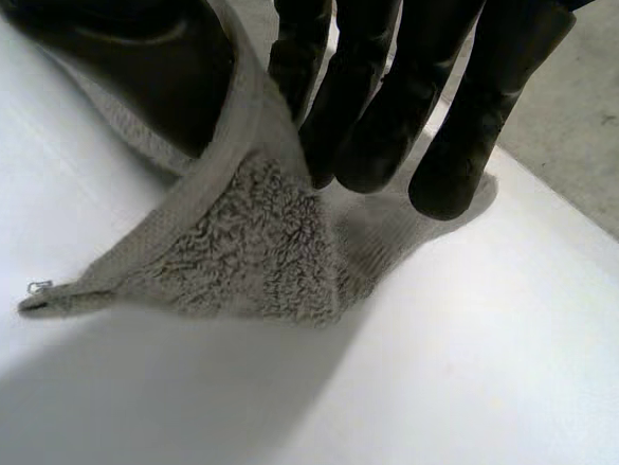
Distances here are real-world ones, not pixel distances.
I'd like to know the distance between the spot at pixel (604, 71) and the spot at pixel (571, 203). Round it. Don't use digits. seventeen centimetres
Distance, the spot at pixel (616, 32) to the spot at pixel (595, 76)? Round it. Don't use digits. five centimetres
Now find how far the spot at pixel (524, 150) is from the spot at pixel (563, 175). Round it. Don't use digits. six centimetres
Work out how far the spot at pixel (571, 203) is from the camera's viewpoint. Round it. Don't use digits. fifty-seven centimetres
